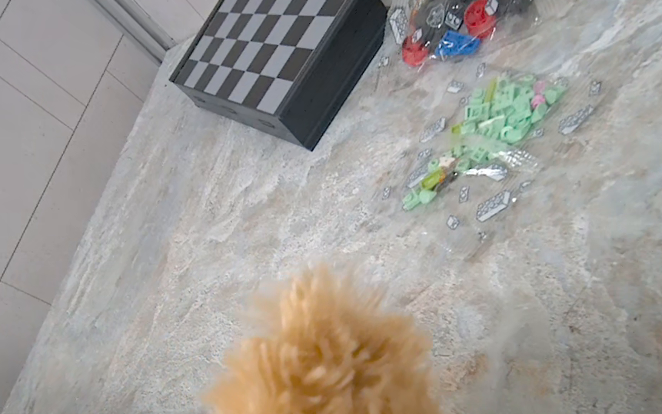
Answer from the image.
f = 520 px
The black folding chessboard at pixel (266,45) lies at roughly 19 inches from the camera.
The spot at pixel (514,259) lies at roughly 10 inches from the camera.
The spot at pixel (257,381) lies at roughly 3 inches from the camera.
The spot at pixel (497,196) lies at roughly 11 inches from the camera.
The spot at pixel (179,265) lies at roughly 19 inches from the camera.
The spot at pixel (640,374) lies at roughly 8 inches from the camera.
